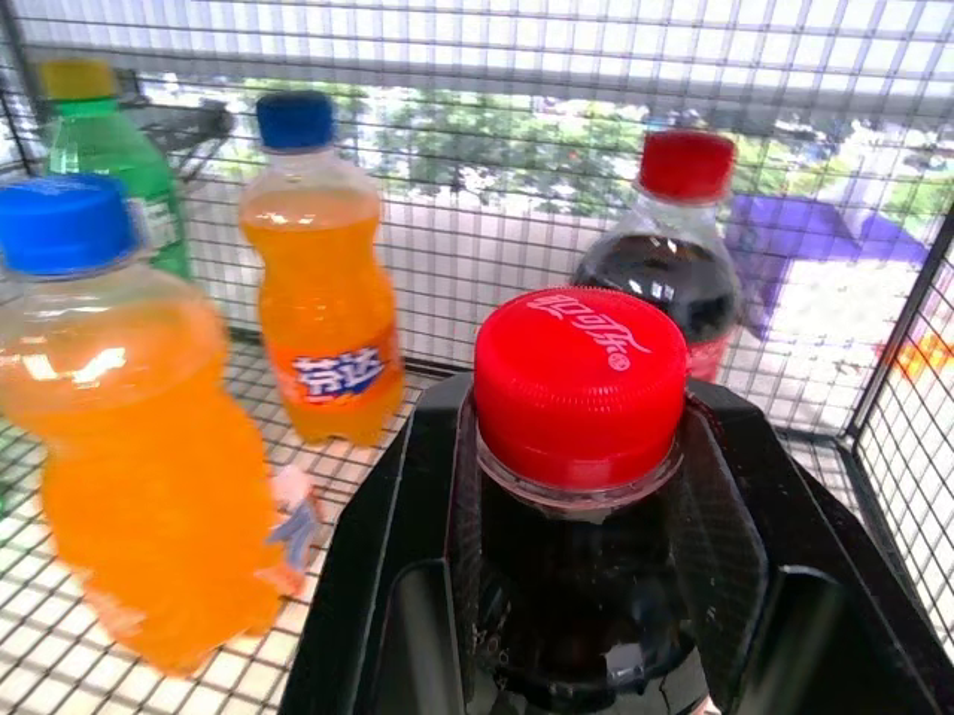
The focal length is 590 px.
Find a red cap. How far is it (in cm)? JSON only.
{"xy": [577, 365], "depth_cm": 7.7}
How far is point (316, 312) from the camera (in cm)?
29.5
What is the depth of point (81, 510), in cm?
17.4
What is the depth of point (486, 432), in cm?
8.2
